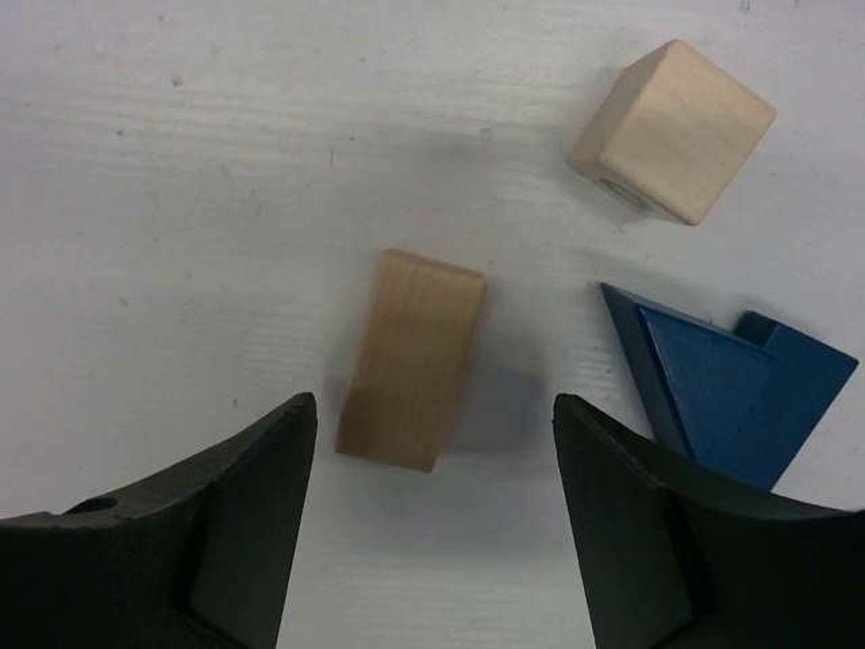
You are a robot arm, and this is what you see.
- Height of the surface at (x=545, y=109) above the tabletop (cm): 0.0
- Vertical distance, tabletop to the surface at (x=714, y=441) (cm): 2.1
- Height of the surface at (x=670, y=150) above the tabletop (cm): 2.4
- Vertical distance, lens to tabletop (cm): 14.6
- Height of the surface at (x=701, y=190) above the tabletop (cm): 2.4
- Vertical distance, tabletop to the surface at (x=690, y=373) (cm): 2.1
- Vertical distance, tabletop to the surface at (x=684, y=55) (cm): 2.7
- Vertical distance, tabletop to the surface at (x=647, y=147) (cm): 2.4
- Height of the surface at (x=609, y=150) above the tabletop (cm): 2.4
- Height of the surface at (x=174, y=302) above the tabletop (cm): 0.0
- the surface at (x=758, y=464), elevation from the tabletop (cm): 1.9
